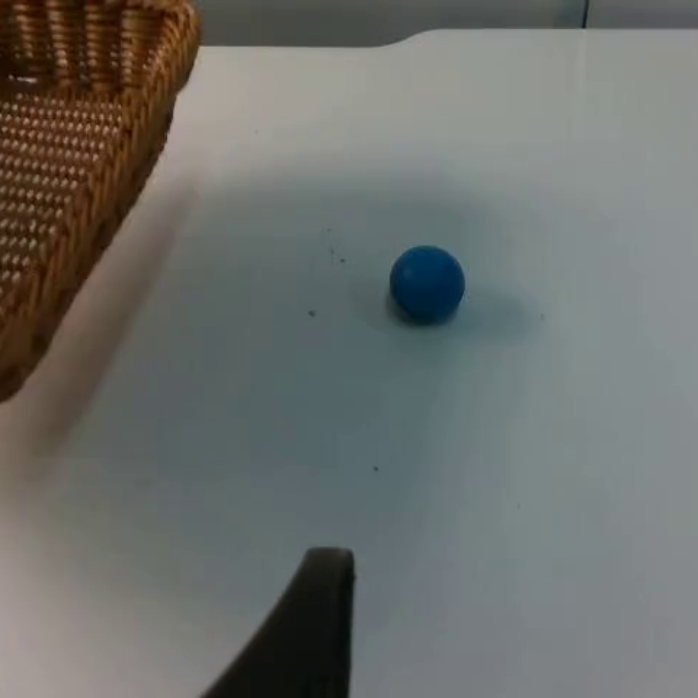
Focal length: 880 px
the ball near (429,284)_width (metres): 0.043
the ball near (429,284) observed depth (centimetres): 48.4
